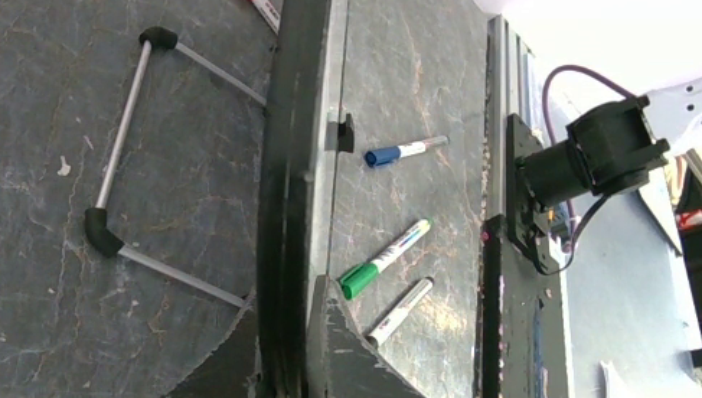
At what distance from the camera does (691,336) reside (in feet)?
3.426

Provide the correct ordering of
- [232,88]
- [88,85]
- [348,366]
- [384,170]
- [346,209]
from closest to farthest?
[348,366], [88,85], [232,88], [346,209], [384,170]

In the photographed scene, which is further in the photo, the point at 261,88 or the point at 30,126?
the point at 261,88

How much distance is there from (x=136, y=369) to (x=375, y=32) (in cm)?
41.9

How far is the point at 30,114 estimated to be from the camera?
29.4 cm

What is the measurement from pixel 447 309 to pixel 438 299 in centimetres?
1.3

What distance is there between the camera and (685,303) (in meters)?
1.092

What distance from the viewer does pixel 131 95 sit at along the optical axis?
0.343m

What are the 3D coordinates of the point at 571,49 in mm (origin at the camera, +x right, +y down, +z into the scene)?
(319, -218, 947)

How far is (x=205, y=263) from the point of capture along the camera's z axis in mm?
342

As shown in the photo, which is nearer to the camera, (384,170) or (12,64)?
(12,64)

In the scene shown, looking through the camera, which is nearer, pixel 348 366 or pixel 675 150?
pixel 348 366

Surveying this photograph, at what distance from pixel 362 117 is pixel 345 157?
0.056 meters

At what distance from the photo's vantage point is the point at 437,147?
2.018 ft

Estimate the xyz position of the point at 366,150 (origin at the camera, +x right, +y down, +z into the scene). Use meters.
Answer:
(0.011, -0.039, 0.515)

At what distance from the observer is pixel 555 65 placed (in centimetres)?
97.1

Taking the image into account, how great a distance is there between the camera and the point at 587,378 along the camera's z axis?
2.196 ft

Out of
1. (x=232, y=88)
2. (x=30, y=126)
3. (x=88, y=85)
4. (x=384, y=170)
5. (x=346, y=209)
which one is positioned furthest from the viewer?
(x=384, y=170)

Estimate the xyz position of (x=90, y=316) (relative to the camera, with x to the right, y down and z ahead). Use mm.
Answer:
(-121, 55, 279)

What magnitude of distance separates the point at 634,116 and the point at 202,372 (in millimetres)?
619

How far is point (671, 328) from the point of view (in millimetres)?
978

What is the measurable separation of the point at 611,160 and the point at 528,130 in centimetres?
16.4

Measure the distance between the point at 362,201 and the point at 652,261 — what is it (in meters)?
0.731
